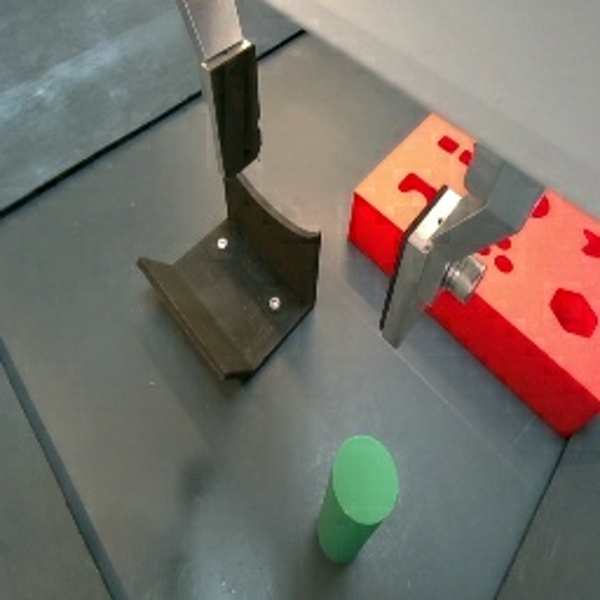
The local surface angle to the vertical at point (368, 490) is 90 degrees.
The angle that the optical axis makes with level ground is 54 degrees.
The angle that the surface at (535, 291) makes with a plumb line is 89 degrees.
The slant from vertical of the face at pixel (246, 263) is 88 degrees.
